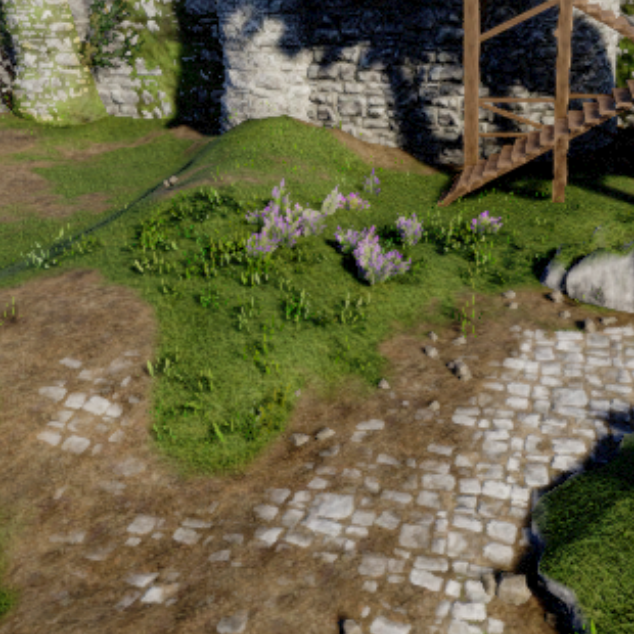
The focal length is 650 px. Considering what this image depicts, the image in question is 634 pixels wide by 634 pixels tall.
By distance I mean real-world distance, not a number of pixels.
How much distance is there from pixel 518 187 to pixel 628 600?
40.3ft

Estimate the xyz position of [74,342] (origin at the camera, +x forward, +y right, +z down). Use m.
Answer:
(10.83, -3.66, 0.33)

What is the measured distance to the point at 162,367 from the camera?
10333 mm

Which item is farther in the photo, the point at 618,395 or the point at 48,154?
the point at 48,154

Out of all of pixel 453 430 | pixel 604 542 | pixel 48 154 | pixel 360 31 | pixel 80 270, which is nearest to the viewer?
pixel 604 542

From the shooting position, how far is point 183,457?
9168 mm

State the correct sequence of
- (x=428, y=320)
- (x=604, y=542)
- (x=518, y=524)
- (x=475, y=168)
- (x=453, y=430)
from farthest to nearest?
(x=475, y=168) > (x=428, y=320) > (x=453, y=430) > (x=518, y=524) > (x=604, y=542)

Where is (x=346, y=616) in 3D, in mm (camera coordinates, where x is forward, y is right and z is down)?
(6820, 345, 2918)

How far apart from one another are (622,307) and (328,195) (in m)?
7.12

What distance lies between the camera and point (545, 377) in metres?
9.98

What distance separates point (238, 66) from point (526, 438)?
15.2 meters

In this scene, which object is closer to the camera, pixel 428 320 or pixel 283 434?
pixel 283 434

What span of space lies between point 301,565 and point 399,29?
15.6 meters

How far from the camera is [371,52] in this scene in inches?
735

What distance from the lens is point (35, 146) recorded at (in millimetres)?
23483

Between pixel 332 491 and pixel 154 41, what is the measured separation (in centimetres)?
2069

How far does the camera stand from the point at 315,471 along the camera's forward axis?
29.0 feet

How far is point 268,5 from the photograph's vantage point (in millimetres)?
18616

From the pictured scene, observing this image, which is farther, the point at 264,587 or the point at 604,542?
the point at 264,587

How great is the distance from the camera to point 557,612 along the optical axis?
661cm

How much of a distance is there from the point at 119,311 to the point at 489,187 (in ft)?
33.5

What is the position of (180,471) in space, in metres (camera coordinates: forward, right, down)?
(8.95, -1.67, 1.92)

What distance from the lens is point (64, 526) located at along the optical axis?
8.31 meters
